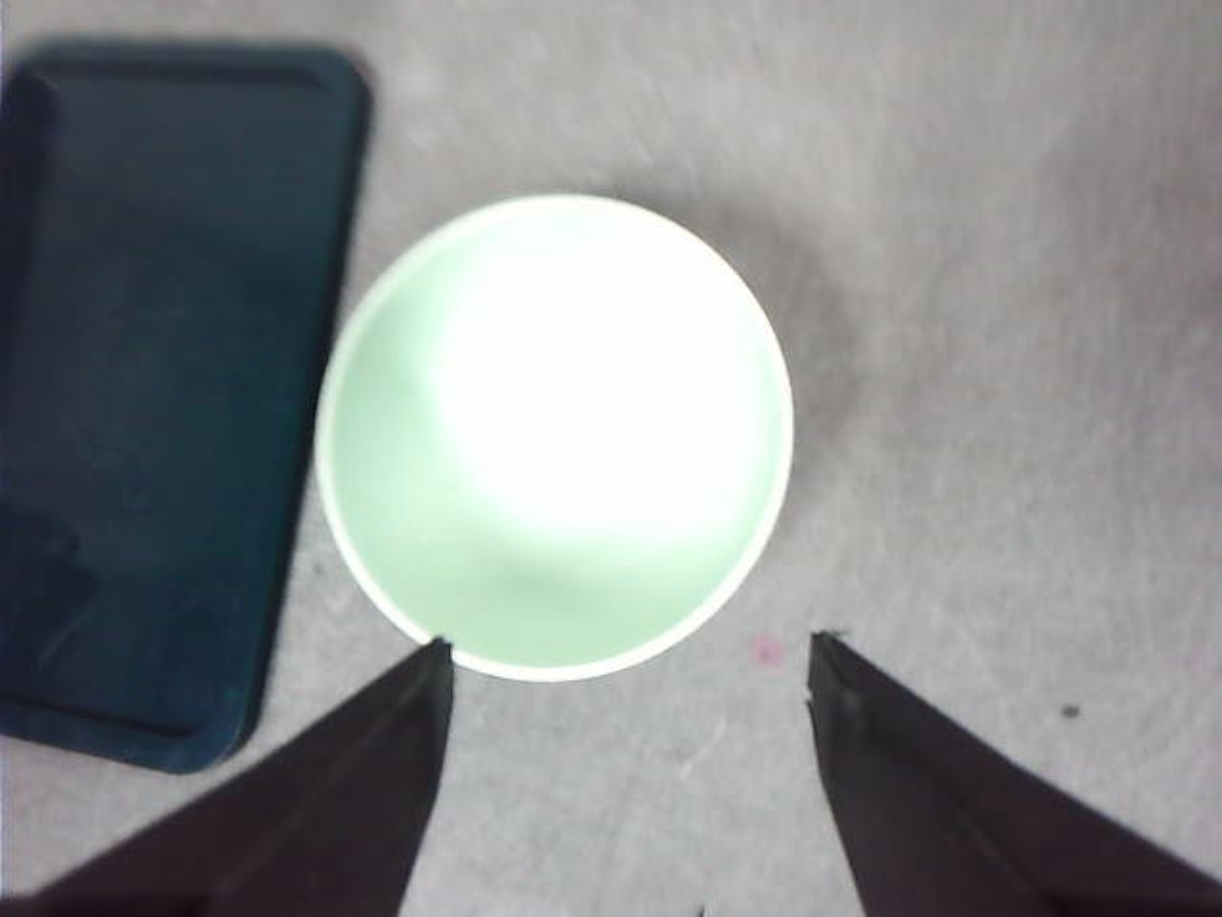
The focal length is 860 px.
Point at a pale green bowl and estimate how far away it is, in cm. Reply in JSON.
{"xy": [558, 405], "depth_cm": 29.8}
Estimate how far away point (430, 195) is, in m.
0.311
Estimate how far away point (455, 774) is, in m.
0.289
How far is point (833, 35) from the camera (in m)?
0.292
